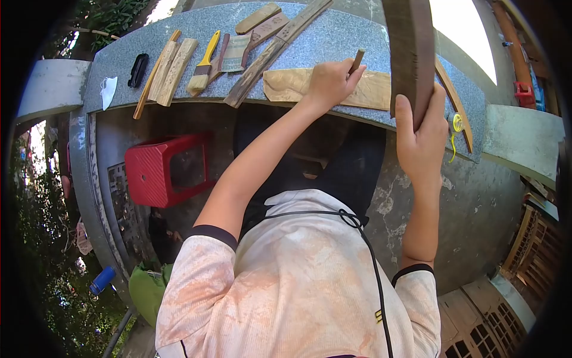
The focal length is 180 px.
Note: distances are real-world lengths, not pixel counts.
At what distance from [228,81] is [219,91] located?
1.24 inches

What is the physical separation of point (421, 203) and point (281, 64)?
1.363ft

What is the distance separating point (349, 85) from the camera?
31.5 centimetres

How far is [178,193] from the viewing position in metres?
0.729

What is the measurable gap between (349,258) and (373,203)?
1012 millimetres

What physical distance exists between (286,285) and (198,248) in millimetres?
139

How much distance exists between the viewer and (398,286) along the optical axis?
0.286m

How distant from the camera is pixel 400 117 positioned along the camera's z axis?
18.1cm

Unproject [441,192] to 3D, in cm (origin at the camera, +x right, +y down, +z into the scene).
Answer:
(144.0, 7.5, 128.7)

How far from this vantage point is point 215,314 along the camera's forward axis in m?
0.167

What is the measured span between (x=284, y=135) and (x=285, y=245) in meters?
0.207

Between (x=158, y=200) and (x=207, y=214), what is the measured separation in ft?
1.882

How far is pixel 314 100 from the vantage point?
33.5 cm

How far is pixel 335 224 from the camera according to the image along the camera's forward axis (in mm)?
408

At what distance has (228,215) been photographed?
0.294 m

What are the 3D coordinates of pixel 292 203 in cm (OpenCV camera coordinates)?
(0.7, 4.5, 45.7)

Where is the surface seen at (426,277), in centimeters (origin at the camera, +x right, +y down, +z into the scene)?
(27.7, 18.6, 25.7)

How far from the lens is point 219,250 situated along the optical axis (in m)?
0.247
